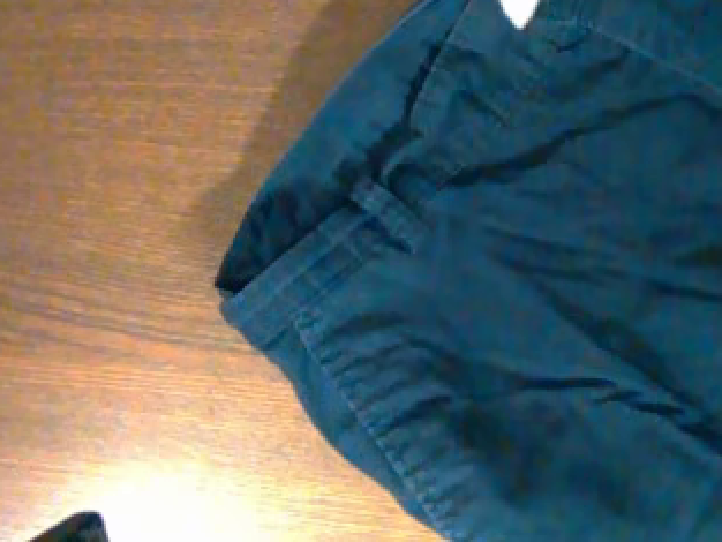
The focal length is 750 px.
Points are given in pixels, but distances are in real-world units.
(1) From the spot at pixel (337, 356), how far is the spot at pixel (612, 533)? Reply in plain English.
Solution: Close to 5.2 inches.
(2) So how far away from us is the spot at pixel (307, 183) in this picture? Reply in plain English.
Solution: Around 12.7 inches.
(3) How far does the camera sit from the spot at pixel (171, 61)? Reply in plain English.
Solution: The camera is 13.7 inches from the spot at pixel (171, 61).
